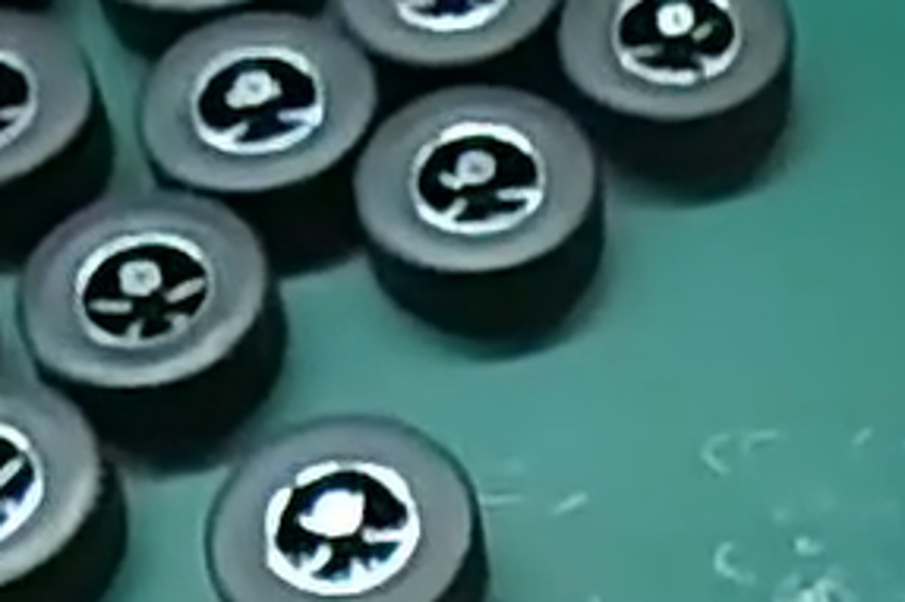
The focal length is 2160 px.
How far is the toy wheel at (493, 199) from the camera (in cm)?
34.8
